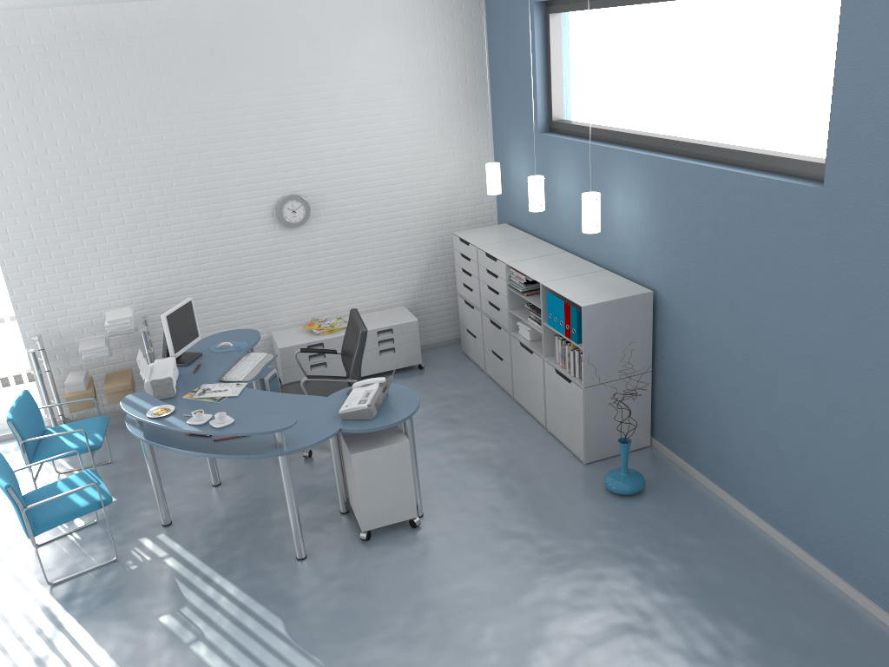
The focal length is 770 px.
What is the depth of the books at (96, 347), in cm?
612.3
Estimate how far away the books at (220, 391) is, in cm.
502.0
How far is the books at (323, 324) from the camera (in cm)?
671.1
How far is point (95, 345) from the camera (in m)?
6.11
